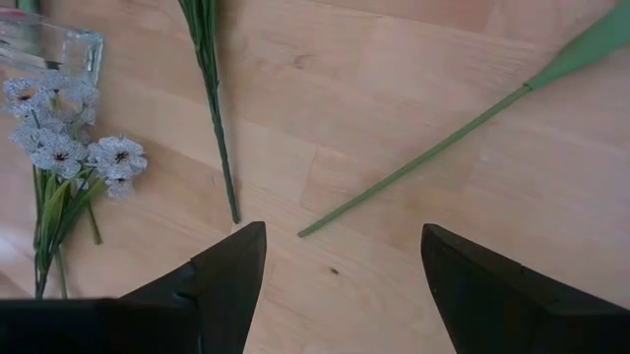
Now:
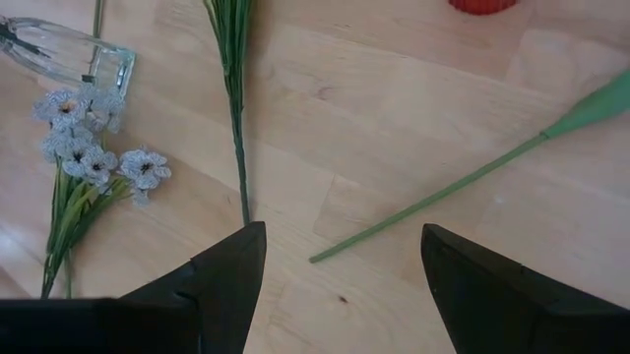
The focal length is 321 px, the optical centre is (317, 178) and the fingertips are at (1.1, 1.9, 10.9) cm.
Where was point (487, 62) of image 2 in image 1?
[467, 14]
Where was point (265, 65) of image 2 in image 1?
[237, 37]
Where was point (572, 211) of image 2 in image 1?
[560, 164]
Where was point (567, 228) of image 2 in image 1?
[556, 182]
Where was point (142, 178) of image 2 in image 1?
[115, 167]
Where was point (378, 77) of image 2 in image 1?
[355, 40]
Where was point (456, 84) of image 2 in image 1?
[435, 40]
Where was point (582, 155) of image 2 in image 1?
[567, 105]
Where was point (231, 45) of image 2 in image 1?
[199, 18]
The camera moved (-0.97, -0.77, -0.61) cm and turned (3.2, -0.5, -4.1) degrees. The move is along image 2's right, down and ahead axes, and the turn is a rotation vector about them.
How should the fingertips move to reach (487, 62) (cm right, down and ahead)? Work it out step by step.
In image 1: (467, 14)
Lens distortion: small
Corrected for the turn = (467, 14) rotated by (-3.2, 0.5, 4.1) degrees = (477, 46)
Parallax in y = 46 - 62 = -16 px
Pixels from centre = 46 - 178 = -132 px
Depth = (focal length · move down - pixels from centre · move ahead) / parallax = (321 · (-0.77) - (-132) · (-0.61)) / (-16) = (-247.17 - 80.52) / (-16) = -327.69 / (-16) = 20.5 cm
Right of the camera ≈ 11.0 cm
Down from the camera ≈ -7.5 cm
Offset = (right, down, depth) - fingertips = (11.0, -7.5, 20.5) - (1.1, 1.9, 10.9) = (9.9, -9.4, 9.6) cm
Between the fingers? no
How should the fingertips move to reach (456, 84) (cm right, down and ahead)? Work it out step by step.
In image 1: (435, 40)
Lens distortion: small
Corrected for the turn = (435, 40) rotated by (-3.2, 0.5, 4.1) degrees = (444, 69)
Parallax in y = 69 - 84 = -15 px
Pixels from centre = 69 - 178 = -109 px
Depth = (focal length · move down - pixels from centre · move ahead) / parallax = (321 · (-0.77) - (-109) · (-0.61)) / (-15) = (-247.17 - 66.49) / (-15) = -313.66 / (-15) = 20.9 cm
Right of the camera = (x - centre x) · depth / focal length = (456 - 317) · 20.9 / 321 = 9.1 cm
Down from the camera = (y - centre y) · depth / focal length = (84 - 178) · 20.9 / 321 = -6.1 cm
Offset = (right, down, depth) - fingertips = (9.1, -6.1, 20.9) - (1.1, 1.9, 10.9) = (8.0, -8.0, 10.0) cm
Between the fingers? no
